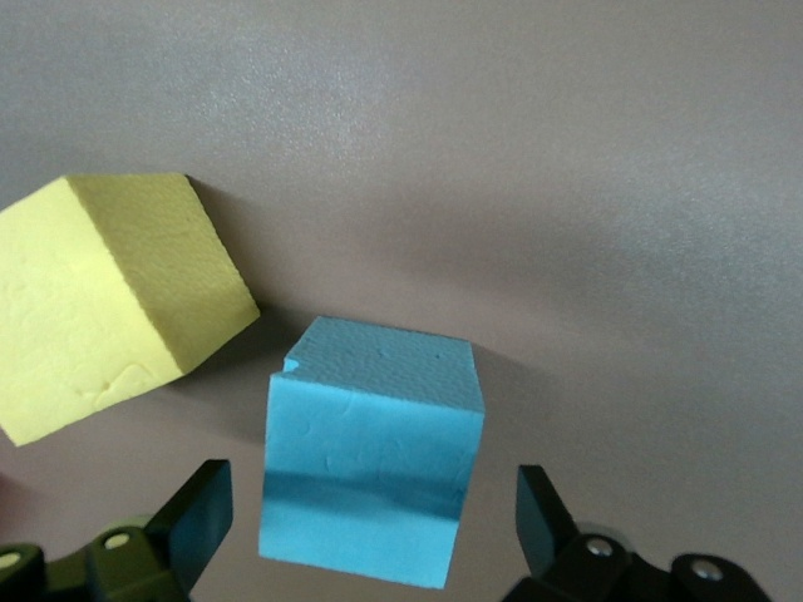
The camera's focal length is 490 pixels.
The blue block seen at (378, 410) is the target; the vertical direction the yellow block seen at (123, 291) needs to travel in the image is down.
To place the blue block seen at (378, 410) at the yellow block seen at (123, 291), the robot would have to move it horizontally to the left in the image.
